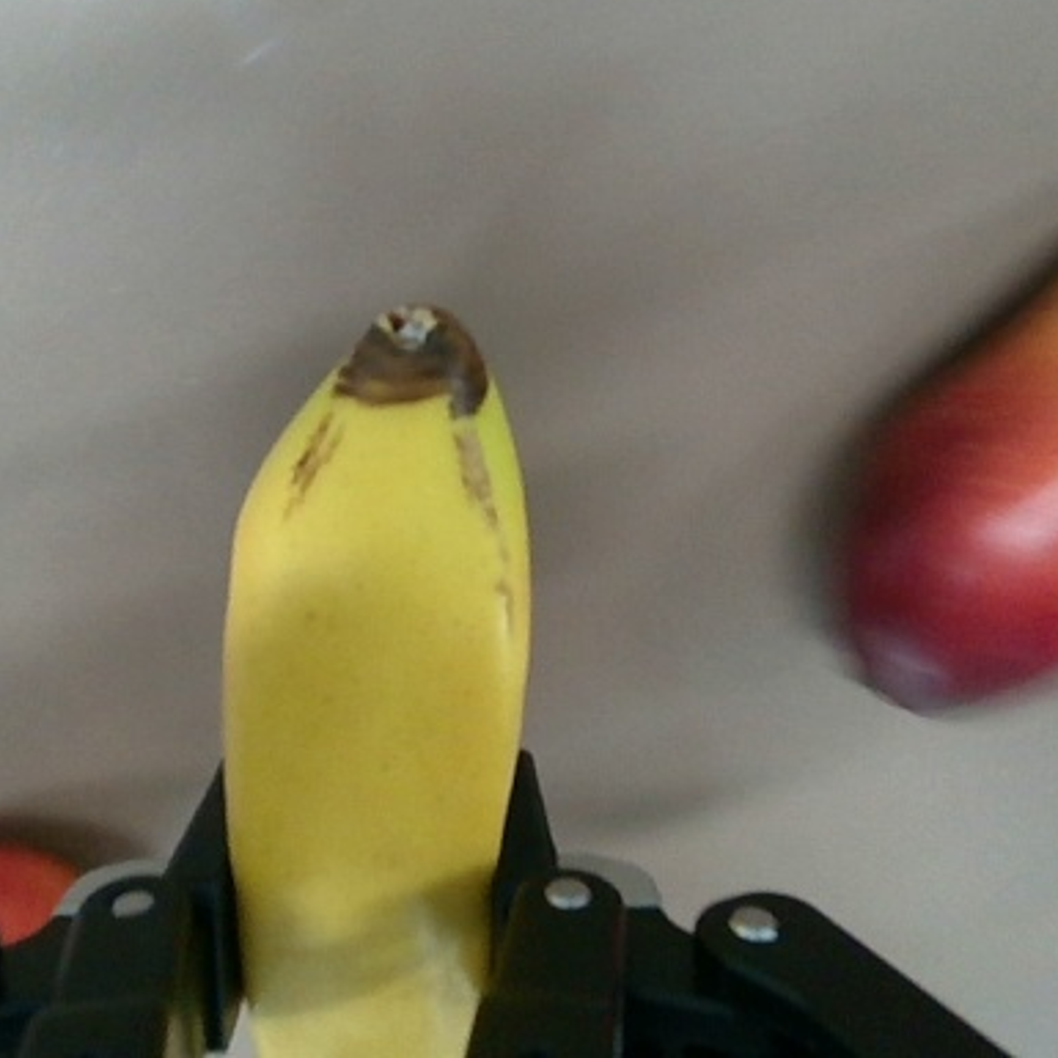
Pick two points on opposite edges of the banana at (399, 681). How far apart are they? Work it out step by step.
True span: about 3.5 cm
Opposite edges: (226, 681), (523, 681)
Span in pixels = 523 - 226 = 297 px
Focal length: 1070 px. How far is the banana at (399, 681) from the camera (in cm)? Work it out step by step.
Depth = focal length * true span / span in pixels = 1070 * 3.5 / 297 = 12.6 cm
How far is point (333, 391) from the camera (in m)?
0.12
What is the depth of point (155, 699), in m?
0.29
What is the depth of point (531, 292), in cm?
24.1
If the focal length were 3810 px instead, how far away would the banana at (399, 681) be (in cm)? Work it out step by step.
Depth = focal length * true span / span in pixels = 3810 * 3.5 / 297 = 44.9 cm
